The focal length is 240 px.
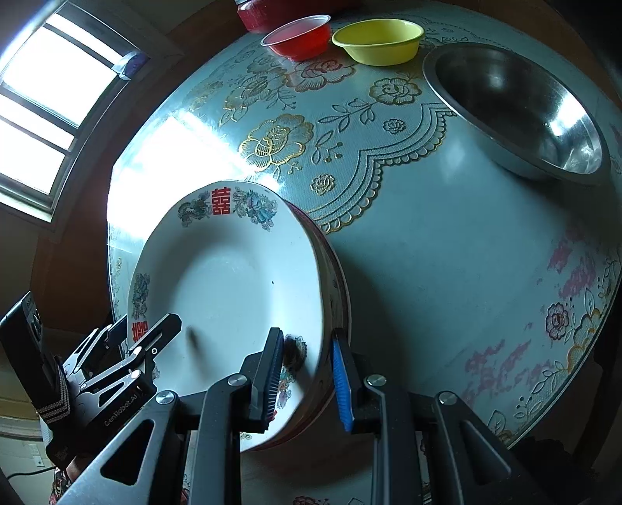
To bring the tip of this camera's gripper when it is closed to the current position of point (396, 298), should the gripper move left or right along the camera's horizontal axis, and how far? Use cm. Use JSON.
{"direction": "right", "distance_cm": 5.9}

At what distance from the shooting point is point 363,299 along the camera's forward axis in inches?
6.32

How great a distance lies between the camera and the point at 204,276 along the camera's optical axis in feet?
0.613

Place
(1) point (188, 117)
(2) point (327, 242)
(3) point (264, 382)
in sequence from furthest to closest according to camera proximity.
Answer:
(1) point (188, 117) → (2) point (327, 242) → (3) point (264, 382)

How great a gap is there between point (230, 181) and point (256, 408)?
0.149 metres

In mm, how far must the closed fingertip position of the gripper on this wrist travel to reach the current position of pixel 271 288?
40

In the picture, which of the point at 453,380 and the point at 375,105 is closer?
the point at 453,380

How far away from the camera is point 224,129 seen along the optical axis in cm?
28.4

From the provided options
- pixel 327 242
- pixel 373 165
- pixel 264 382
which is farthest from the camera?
pixel 373 165

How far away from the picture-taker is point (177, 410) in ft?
0.198

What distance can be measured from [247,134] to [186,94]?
1.286 ft

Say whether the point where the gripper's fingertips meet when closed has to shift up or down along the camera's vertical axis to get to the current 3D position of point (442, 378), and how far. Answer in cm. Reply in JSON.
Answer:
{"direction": "down", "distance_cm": 3.5}

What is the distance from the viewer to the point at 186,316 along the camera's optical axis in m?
0.188

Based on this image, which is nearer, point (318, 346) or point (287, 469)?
point (318, 346)

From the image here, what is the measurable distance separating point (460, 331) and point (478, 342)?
0.052 ft

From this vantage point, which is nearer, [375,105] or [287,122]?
[375,105]

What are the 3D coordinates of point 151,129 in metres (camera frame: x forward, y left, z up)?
(0.454, 0.413, 0.376)

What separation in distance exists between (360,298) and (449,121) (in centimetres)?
18.3

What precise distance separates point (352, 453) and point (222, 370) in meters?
0.116

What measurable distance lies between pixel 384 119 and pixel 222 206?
169 millimetres

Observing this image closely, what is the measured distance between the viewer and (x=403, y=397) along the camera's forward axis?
6.6 centimetres

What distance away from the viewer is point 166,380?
0.558 feet

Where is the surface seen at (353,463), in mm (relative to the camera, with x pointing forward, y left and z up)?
(131, -35, -143)

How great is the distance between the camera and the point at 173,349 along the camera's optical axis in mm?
184

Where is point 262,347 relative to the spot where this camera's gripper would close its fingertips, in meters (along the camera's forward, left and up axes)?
(0.021, 0.030, -0.015)

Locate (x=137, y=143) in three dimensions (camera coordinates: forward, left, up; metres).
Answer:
(0.480, 0.484, 0.362)

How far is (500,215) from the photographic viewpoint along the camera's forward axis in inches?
5.11
